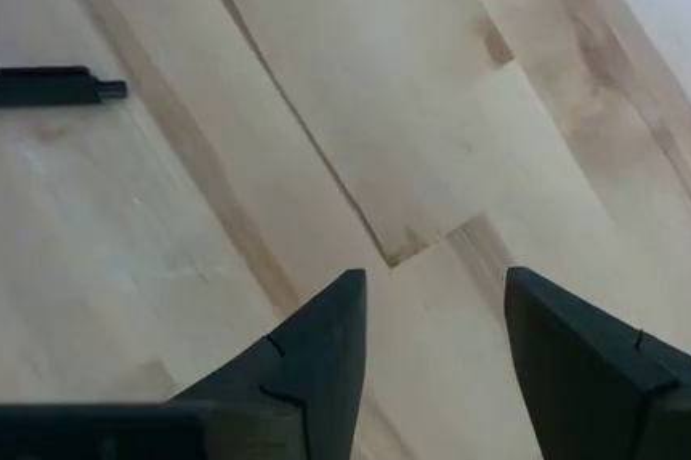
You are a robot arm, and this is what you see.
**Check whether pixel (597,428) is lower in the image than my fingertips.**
yep

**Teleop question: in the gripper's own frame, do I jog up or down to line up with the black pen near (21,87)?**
up

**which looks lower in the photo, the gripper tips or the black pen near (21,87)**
the gripper tips

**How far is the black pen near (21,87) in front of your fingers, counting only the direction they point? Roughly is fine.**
0.09 meters

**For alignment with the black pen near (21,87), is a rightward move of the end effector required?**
nope

